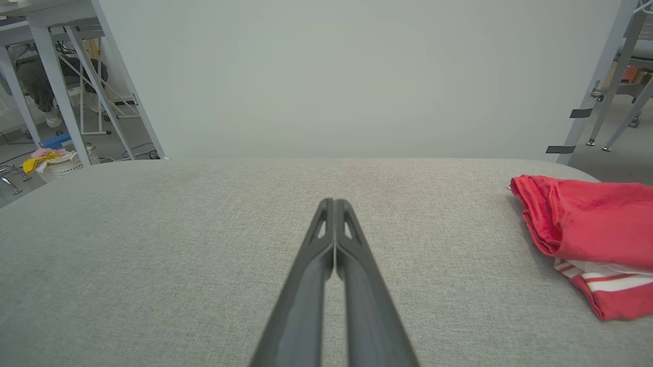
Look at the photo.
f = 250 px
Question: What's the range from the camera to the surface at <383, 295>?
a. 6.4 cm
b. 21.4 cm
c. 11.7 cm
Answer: a. 6.4 cm

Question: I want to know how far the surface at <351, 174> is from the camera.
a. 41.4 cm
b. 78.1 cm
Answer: a. 41.4 cm

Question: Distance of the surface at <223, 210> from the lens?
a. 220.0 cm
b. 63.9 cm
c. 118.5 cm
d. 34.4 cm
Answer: d. 34.4 cm

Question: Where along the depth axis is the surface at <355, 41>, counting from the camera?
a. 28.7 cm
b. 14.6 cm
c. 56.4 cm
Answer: c. 56.4 cm

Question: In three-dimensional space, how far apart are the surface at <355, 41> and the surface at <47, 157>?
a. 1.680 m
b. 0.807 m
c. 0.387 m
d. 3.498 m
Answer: a. 1.680 m

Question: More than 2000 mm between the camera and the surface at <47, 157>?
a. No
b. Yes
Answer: a. No

